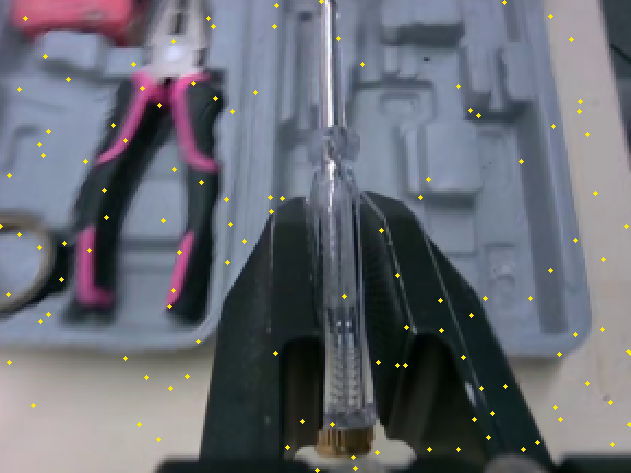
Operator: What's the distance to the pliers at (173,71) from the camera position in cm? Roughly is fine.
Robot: 17 cm
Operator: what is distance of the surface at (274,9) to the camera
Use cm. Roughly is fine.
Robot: 18 cm
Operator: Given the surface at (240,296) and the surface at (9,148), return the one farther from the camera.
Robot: the surface at (9,148)
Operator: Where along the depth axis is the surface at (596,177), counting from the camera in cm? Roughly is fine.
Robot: 17 cm
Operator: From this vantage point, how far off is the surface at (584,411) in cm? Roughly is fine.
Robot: 14 cm
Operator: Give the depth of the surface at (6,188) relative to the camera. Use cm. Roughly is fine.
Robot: 18 cm
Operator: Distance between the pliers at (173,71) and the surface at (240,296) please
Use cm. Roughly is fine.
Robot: 14 cm
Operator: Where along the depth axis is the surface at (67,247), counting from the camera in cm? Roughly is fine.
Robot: 17 cm
